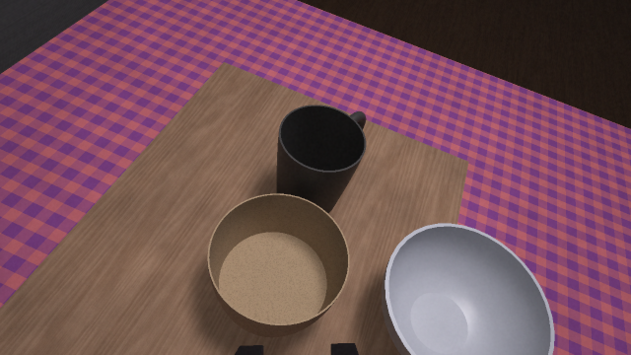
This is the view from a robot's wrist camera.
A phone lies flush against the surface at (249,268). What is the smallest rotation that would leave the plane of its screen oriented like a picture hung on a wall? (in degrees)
90 degrees
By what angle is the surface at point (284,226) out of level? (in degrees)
80 degrees
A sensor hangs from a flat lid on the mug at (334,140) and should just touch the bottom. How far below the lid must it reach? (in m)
0.09 metres
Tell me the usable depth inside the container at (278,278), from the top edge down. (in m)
0.05 metres
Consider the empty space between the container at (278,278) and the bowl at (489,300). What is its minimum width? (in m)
0.03 metres
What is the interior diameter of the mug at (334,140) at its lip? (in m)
0.07 metres
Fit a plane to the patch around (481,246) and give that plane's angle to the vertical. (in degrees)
11 degrees
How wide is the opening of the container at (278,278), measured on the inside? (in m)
0.10 metres
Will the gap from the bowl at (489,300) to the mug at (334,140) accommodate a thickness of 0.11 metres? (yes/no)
no
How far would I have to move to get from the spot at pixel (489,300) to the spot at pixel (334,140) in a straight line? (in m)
0.20 metres
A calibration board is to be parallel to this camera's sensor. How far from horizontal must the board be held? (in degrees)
37 degrees
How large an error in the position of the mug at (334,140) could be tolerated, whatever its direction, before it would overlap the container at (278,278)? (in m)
0.01 metres
